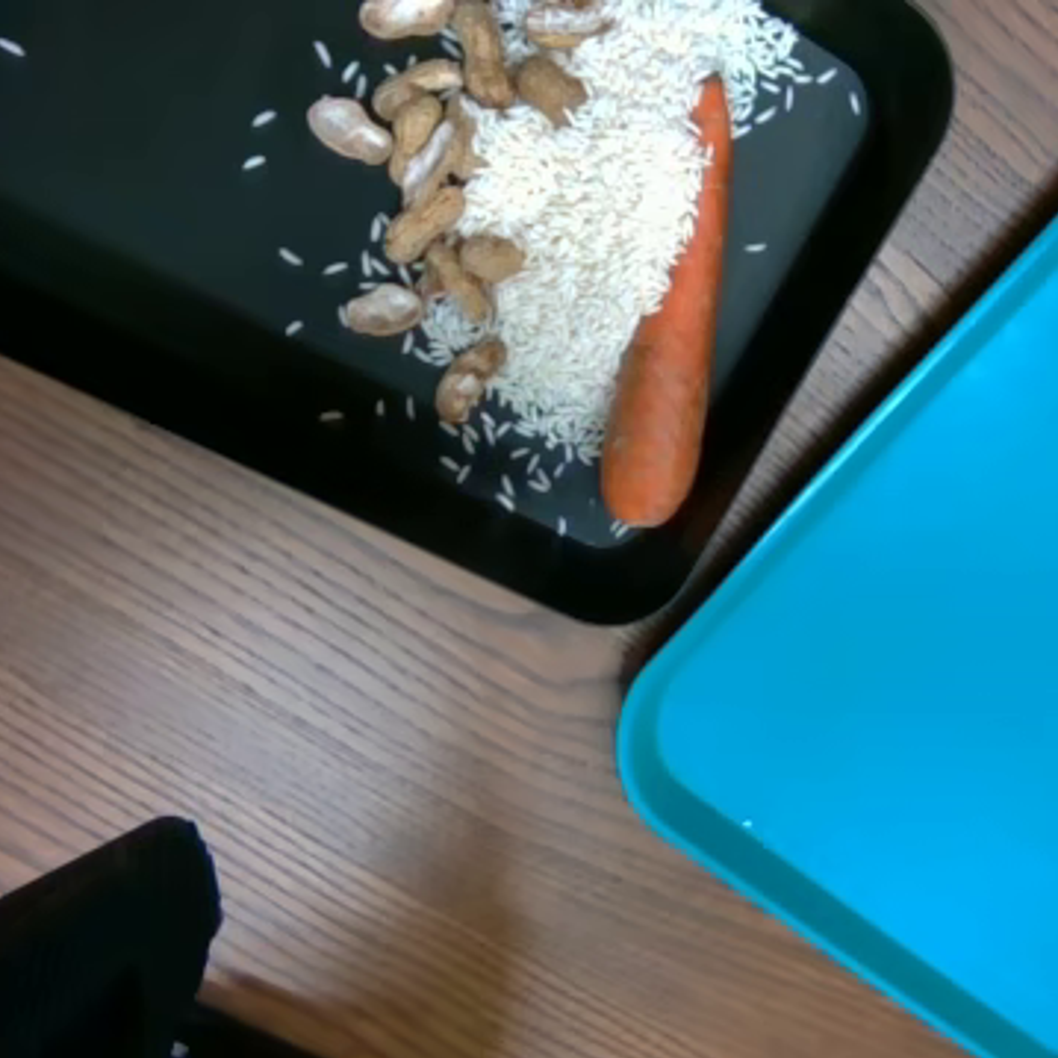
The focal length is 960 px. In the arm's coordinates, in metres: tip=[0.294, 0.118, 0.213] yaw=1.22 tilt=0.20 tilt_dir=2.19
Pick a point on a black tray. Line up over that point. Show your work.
Black tray: at (57, 157)
Going straight down, the gripper lands at: (594, 450)
Offset right in the image: about -0.147 m
Offset up in the image: about 0.082 m
Image right, in the arm's axes = (cos(yaw), sin(yaw)) = (cos(1.22), sin(1.22)) = (0.344, 0.939)
Image up, in the arm's axes = (-sin(yaw), cos(yaw)) = (-0.939, 0.344)
Move = offset right * image right + offset up * image up = -0.147 * (0.344, 0.939) + 0.082 * (-0.939, 0.344) = (-0.128, -0.110) m
Target = tip + move = (0.294, 0.118) + (-0.128, -0.110) = (0.166, 0.008) m
Distance to move = sqrt((-0.128)^2 + (-0.110)^2) = 0.169 m
Lined up before moving (within 0.02 m)? 0.169 >= 0.02, so no
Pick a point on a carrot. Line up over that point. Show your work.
Carrot: at (658, 411)
Going straight down, the gripper lands at: (594, 450)
Offset right in the image: about 0.018 m
Offset up in the image: about 0.014 m
Image right, in the arm's axes = (cos(yaw), sin(yaw)) = (cos(1.22), sin(1.22)) = (0.344, 0.939)
Image up, in the arm's axes = (-sin(yaw), cos(yaw)) = (-0.939, 0.344)
Move = offset right * image right + offset up * image up = 0.018 * (0.344, 0.939) + 0.014 * (-0.939, 0.344) = (-0.007, 0.022) m
Target = tip + move = (0.294, 0.118) + (-0.007, 0.022) = (0.287, 0.140) m
Distance to move = sqrt((-0.007)^2 + 0.022^2) = 0.023 m
Lined up before moving (within 0.02 m)? 0.023 >= 0.02, so no
